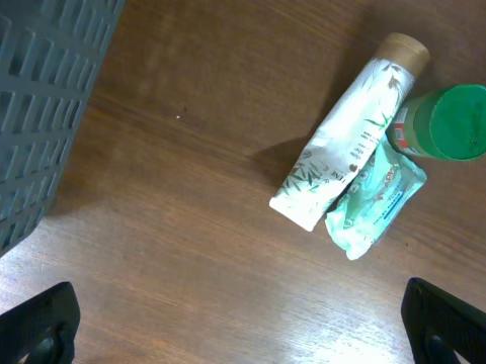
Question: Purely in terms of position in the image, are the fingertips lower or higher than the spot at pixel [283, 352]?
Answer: The fingertips are higher in the image.

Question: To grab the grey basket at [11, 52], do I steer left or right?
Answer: left

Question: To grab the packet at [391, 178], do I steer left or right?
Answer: right

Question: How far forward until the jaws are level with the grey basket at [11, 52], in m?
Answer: Looks like 0.118 meters.

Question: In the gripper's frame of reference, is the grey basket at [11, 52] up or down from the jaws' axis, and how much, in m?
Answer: Move 0.058 meters up.

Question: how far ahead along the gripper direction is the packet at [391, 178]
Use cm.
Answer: 22.3 centimeters along the approach axis.

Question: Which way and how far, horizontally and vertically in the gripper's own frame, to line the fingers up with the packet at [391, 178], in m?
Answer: Shift 0.147 meters right and 0.067 meters down.

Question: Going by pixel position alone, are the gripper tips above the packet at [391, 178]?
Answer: No.

